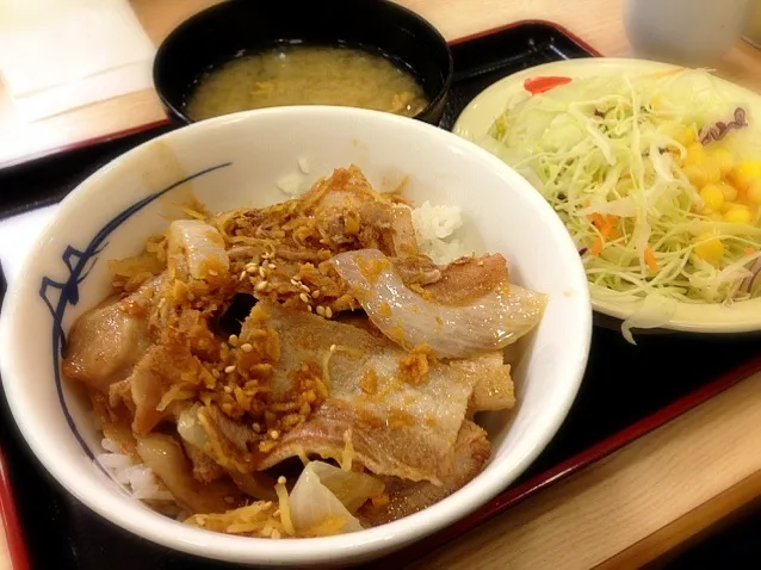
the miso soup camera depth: 419 millimetres
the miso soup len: 86 millimetres
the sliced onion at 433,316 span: 54 millimetres
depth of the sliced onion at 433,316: 290 millimetres
